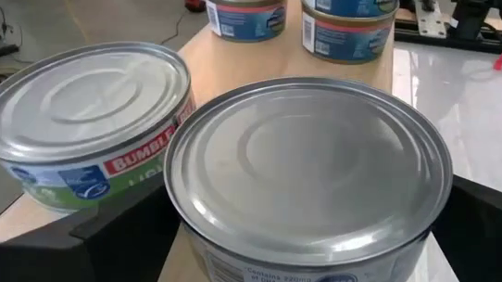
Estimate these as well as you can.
**Question:** Determine whether the silver-topped tin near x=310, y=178 or the green label is closer to the gripper's fingertip.
A. the silver-topped tin
B. the green label
**Answer:** A

